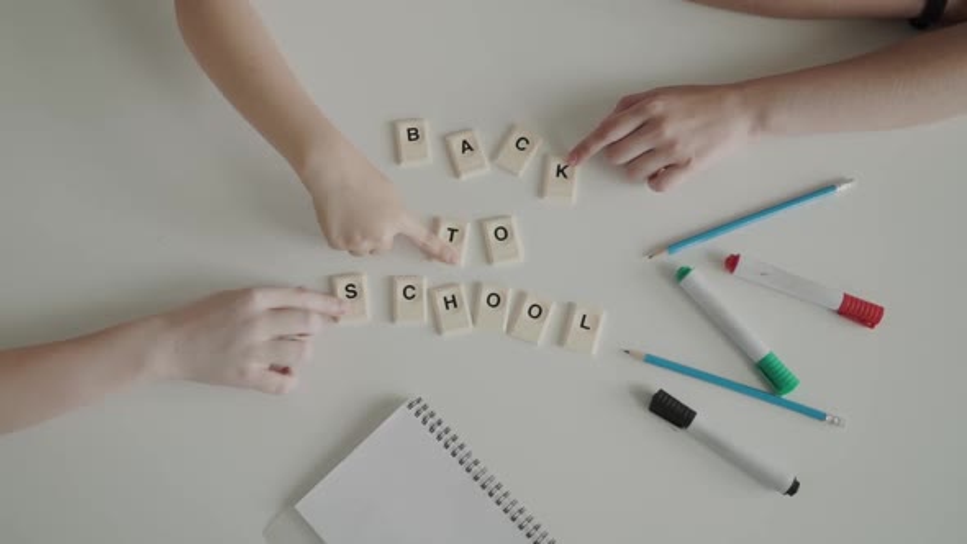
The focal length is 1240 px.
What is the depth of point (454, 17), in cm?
104.4
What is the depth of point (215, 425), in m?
0.998
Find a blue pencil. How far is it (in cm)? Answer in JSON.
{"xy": [738, 387], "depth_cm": 99.6}
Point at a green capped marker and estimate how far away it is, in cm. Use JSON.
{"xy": [738, 331], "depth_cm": 99.8}
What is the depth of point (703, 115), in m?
1.020
